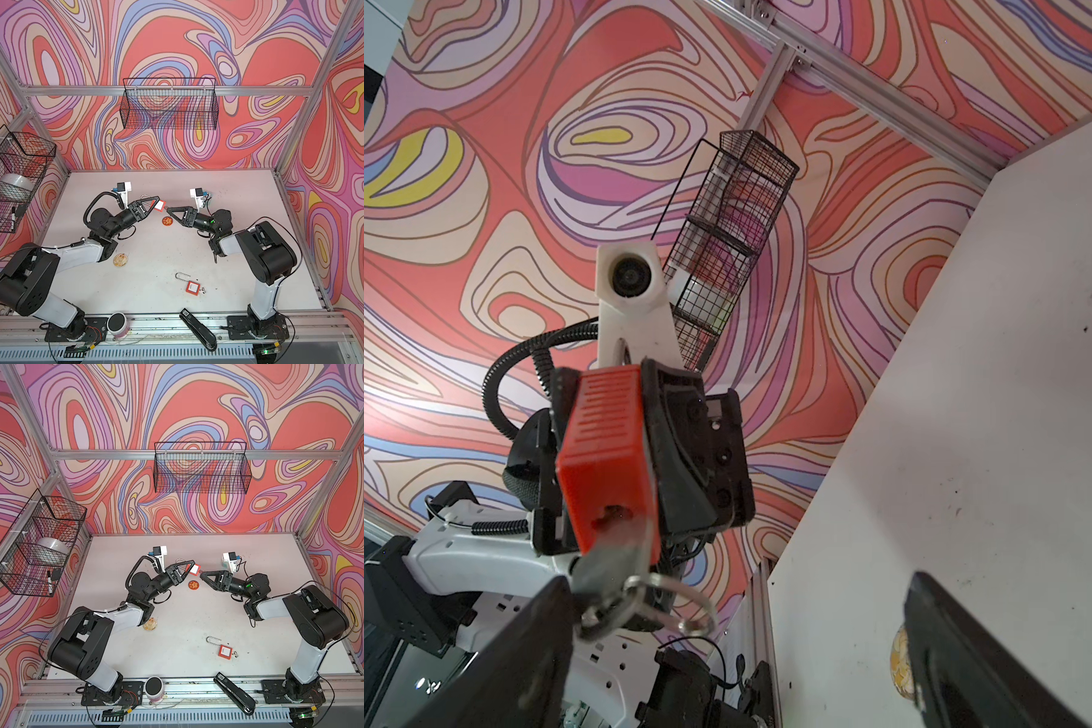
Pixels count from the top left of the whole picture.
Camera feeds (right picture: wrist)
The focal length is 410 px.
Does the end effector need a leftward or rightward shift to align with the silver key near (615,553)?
left

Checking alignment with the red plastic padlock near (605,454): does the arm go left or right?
left

